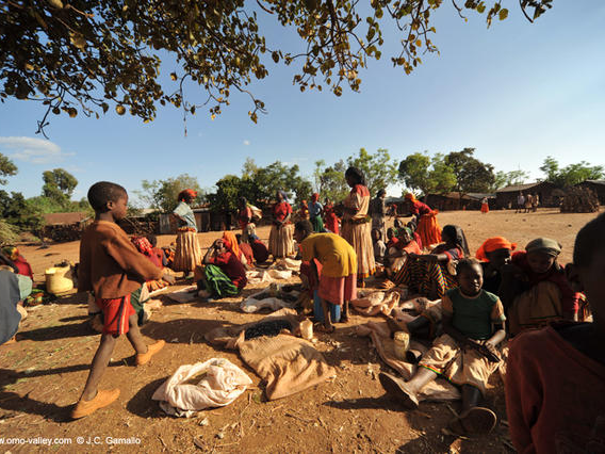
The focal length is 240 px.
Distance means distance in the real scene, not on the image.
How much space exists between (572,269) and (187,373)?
3183mm

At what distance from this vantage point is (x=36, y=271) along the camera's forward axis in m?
9.58

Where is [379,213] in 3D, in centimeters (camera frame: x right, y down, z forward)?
(262, -44, 798)

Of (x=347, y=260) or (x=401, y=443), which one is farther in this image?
(x=347, y=260)

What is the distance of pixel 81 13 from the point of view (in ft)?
6.50

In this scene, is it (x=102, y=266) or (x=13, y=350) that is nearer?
(x=102, y=266)

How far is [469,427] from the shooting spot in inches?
74.4

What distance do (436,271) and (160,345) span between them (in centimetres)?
441

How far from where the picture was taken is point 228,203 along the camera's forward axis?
24.8 meters

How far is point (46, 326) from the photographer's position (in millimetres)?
4372

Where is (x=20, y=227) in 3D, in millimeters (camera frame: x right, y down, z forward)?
(-20377, 58, 19061)

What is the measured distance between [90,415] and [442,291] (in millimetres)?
4738

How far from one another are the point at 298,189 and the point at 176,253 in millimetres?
24595

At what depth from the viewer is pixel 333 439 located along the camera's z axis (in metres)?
2.02

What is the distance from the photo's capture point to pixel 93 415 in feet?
7.93

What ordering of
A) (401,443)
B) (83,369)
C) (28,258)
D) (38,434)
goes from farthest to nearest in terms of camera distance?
(28,258)
(83,369)
(38,434)
(401,443)

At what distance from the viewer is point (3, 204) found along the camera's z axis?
19.2 metres

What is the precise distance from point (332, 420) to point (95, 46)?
4.44 metres

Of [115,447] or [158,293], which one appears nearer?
[115,447]

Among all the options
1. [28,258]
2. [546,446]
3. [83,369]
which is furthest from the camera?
[28,258]

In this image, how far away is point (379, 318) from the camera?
400 cm

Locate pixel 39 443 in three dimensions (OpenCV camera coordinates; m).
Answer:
(-2.21, 1.84, 2.20)

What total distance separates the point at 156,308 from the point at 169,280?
2.52m
